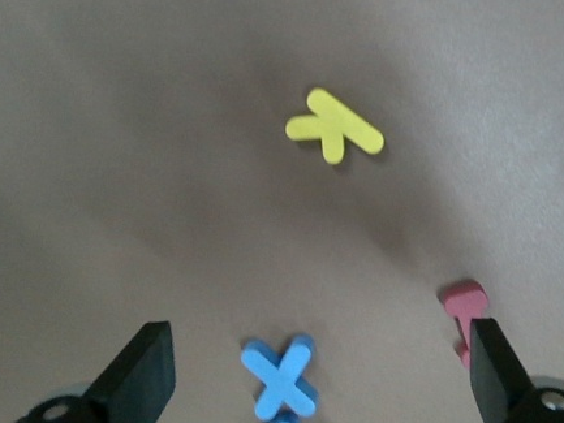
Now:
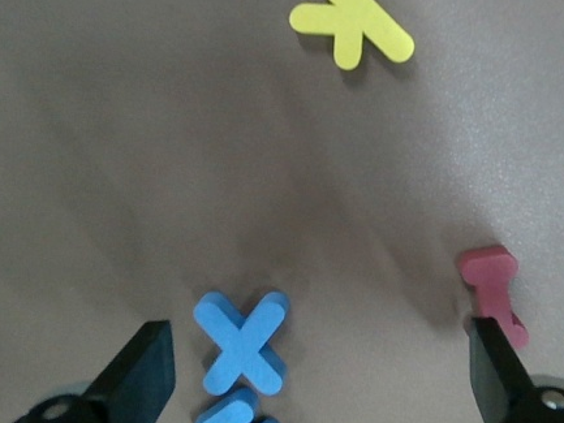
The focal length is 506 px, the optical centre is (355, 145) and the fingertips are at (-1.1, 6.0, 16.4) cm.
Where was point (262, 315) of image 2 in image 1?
[293, 354]
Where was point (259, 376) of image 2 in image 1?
[297, 402]
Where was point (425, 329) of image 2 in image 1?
[424, 355]
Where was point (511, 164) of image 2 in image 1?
[475, 219]
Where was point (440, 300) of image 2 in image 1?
[432, 330]
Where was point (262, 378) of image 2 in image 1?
[299, 403]
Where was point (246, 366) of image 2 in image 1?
[286, 395]
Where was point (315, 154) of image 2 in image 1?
[319, 227]
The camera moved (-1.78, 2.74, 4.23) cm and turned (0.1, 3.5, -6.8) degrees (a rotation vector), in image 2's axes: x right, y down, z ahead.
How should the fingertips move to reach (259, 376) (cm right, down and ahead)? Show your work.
Same point in image 1: (297, 402)
Lens distortion: small
Without the rotation = (297, 402) rotated by (-0.1, -3.5, 6.8) degrees = (235, 395)
Disparity in x = 235 - 259 = -24 px
Pixels from centre = 235 - 355 = -120 px
Depth = (focal length * move right - pixels from centre * move ahead) / disparity = (506 * (-1.78) - (-120) * 4.23) / (-24) = (-900.68 - (-507.6)) / (-24) = -393.08 / (-24) = 16.4 cm
Right of the camera = (x - centre x) * depth / focal length = (259 - 355) * 16.4 / 506 = -3.1 cm
Down from the camera = (y - centre y) * depth / focal length = (376 - 145) * 16.4 / 506 = 7.5 cm
Offset = (right, down, depth) - fingertips = (-3.1, 7.5, 16.4) - (-1.1, 6.0, 16.4) = (-2.0, 1.5, 0.0) cm
Would the fingertips close on that exact spot? maybe
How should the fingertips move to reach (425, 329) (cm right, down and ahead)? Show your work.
Same point in image 1: (424, 355)
Lens distortion: small
Without the rotation = (424, 355) rotated by (-0.1, -3.5, 6.8) degrees = (368, 360)
Disparity in x = 368 - 425 = -57 px
Pixels from centre = 368 - 355 = 13 px
Depth = (focal length * move right - pixels from centre * move ahead) / disparity = (506 * (-1.78) - 13 * 4.23) / (-57) = (-900.68 - 54.99) / (-57) = -955.67 / (-57) = 16.8 cm
Right of the camera = (x - centre x) * depth / focal length = (425 - 355) * 16.8 / 506 = 2.3 cm
Down from the camera = (y - centre y) * depth / focal length = (329 - 145) * 16.8 / 506 = 6.1 cm
Offset = (right, down, depth) - fingertips = (2.3, 6.1, 16.8) - (-1.1, 6.0, 16.4) = (3.4, 0.1, 0.4) cm
Would the fingertips close on that exact spot? maybe
